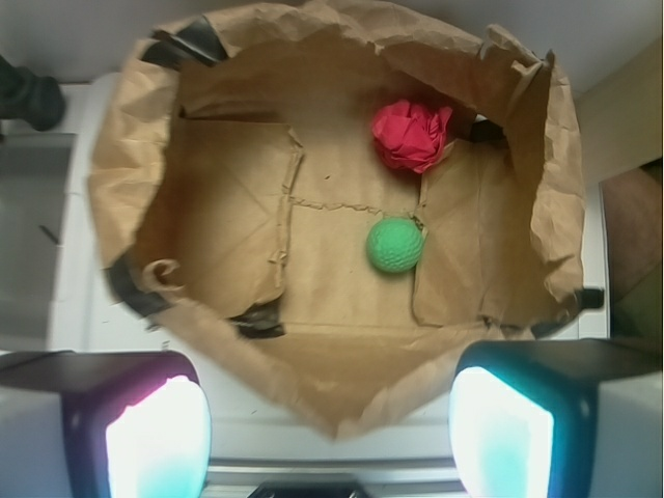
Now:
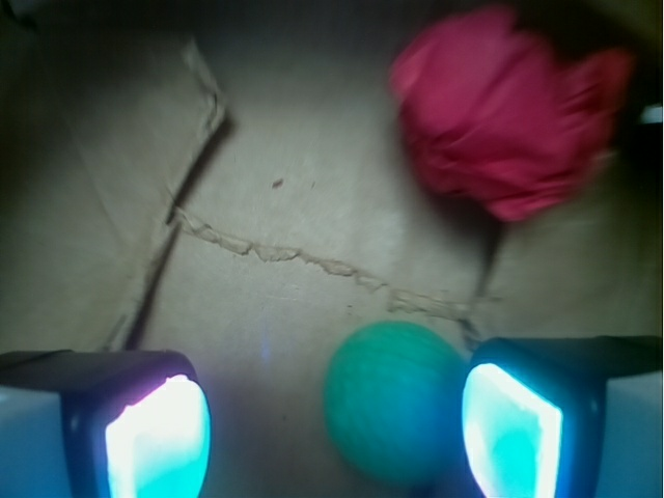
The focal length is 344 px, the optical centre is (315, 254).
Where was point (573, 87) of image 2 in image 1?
[431, 126]
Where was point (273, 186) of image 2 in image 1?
[325, 178]
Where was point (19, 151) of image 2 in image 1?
[203, 181]
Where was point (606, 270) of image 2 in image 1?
[467, 187]
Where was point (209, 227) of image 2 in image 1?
[304, 200]
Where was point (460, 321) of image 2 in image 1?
[413, 218]
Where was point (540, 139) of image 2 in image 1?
[422, 145]
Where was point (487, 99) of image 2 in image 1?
[404, 136]
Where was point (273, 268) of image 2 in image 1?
[334, 212]
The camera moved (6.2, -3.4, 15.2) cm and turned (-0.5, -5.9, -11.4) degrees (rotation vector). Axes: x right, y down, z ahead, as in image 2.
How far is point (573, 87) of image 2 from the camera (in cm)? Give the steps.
Same point in image 1: (431, 126)
Lens distortion: too large to triangulate
Depth ≈ 7.1 cm
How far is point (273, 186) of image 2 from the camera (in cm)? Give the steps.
Same point in image 1: (325, 178)
Lens distortion: small
Corrected for the turn = (325, 178) rotated by (0.5, 5.9, 11.4) degrees = (376, 181)
Parallax in x = 376 − 273 = 103 px
Pixels from centre = 376 − 315 = 61 px
Depth = (focal length × move right − pixels from centre × move ahead) / parallax = (344 × 6.2 − 61 × 15.2) / 103 = (2132.8 − 927.2) / 103 = 1205.6 / 103 = 11.7 cm
